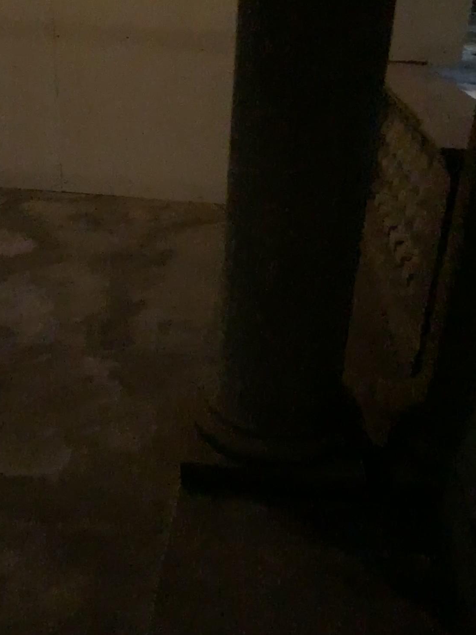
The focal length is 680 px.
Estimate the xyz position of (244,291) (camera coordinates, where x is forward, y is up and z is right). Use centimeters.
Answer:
(199, 7, 2)

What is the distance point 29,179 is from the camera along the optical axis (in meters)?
4.83

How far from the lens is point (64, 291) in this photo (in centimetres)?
340

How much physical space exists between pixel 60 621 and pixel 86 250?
8.24 feet

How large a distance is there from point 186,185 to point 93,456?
2.83 metres

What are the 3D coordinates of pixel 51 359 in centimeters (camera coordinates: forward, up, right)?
(280, -17, -76)

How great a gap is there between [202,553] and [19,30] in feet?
12.3

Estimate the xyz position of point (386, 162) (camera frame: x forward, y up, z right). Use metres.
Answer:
(3.85, 0.88, 0.84)

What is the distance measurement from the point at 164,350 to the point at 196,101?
7.28 feet

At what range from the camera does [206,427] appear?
2217 mm

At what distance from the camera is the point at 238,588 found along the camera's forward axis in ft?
5.98

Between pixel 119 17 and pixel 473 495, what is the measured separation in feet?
12.1

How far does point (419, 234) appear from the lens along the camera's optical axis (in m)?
3.42

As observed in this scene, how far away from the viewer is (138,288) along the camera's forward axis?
347 centimetres

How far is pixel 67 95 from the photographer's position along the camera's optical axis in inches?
178

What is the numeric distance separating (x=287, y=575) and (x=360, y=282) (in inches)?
68.1

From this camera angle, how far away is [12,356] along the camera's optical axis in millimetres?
2810

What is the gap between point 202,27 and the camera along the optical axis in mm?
4254
